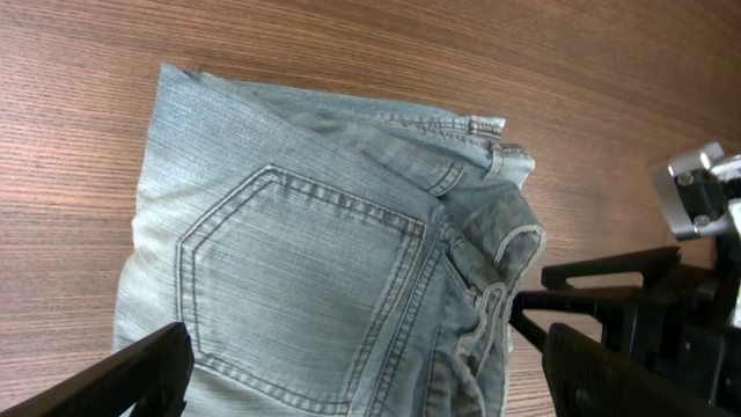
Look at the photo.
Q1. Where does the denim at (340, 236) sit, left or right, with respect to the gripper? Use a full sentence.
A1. The side of the gripper that the denim at (340, 236) is on is the left.

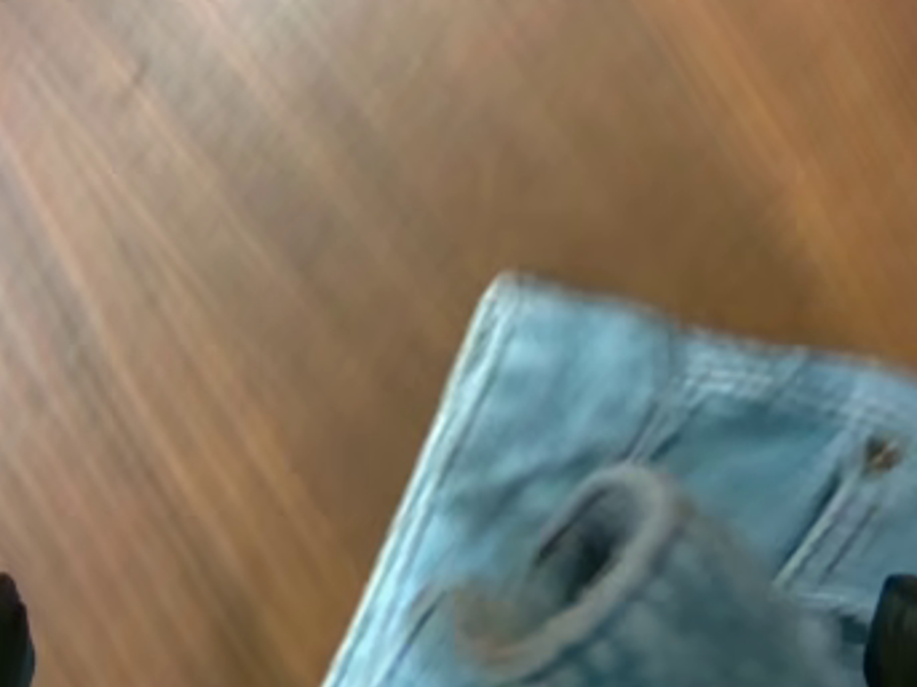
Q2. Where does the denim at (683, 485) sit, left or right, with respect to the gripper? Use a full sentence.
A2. The side of the gripper that the denim at (683, 485) is on is the right.

